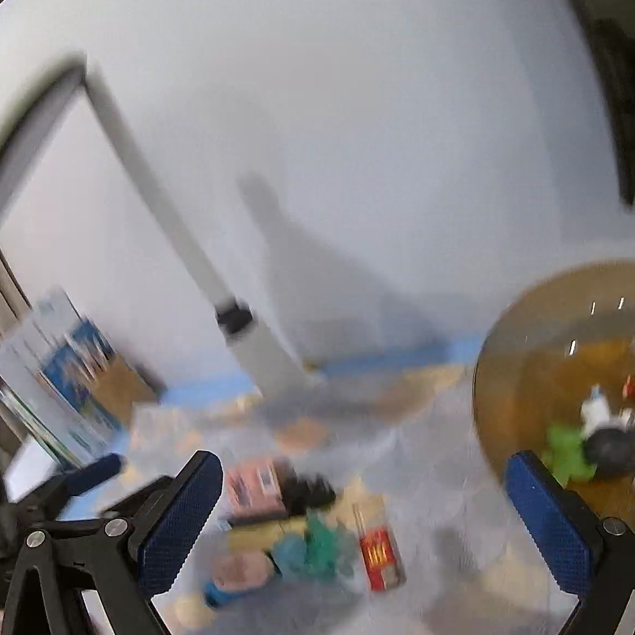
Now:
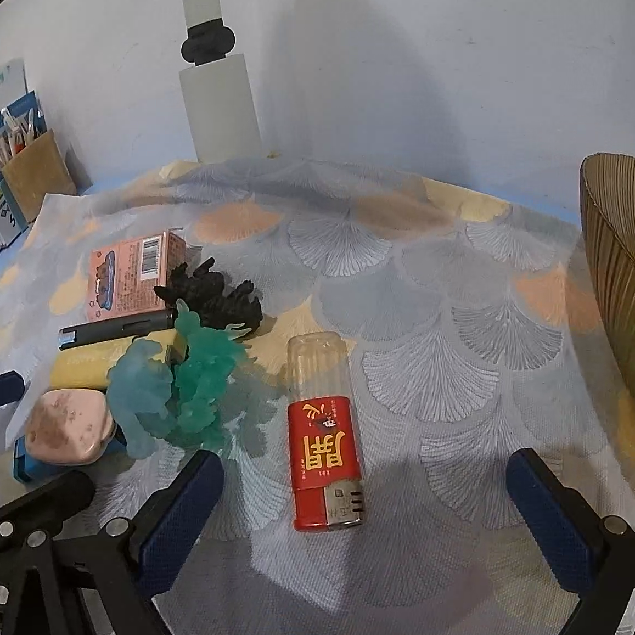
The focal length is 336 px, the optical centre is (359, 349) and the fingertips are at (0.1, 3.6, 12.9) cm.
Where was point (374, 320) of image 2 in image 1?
[395, 480]
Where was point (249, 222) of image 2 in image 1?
[310, 435]
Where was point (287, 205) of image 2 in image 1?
[328, 417]
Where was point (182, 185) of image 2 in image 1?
[259, 415]
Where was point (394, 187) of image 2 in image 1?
[389, 389]
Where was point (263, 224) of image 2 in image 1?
[318, 435]
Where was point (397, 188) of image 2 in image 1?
[391, 389]
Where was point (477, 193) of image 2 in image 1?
[440, 369]
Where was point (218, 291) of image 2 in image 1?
[308, 490]
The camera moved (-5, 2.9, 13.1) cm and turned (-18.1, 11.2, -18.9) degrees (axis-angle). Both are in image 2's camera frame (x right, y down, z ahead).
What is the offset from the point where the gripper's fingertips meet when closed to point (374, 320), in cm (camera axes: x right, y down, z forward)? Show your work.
Match in image 1: (395, 480)
Lens distortion: small
With the camera's turn undone = (395, 480) rotated by (18.1, -11.2, 18.9) degrees = (305, 364)
Parallax in x = 305 - 374 = -69 px
Pixels from centre = 305 - 359 = -54 px
Depth = (focal length × move right - pixels from centre × move ahead) / parallax = (336 × (-5) - (-54) × 13.1) / (-69) = (-1680 - (-707.4)) / (-69) = -972.6 / (-69) = 14.1 cm
Right of the camera = (x - centre x) × depth / focal length = (374 - 359) × 14.1 / 336 = 0.6 cm
Down from the camera = (y - centre y) × depth / focal length = (320 - 349) × 14.1 / 336 = -1.2 cm
Offset = (right, down, depth) - fingertips = (0.6, -1.2, 14.1) - (0.1, 3.6, 12.9) = (0.5, -4.8, 1.2) cm
Between the fingers? no
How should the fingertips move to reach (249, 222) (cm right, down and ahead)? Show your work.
Match in image 1: (310, 435)
Lens distortion: too large to triangulate
Depth ≈ 17.4 cm
Right of the camera ≈ -6.2 cm
Down from the camera ≈ -7.3 cm
Offset = (right, down, depth) - fingertips = (-6.2, -7.3, 17.4) - (0.1, 3.6, 12.9) = (-6.3, -10.9, 4.5) cm
Between the fingers? no
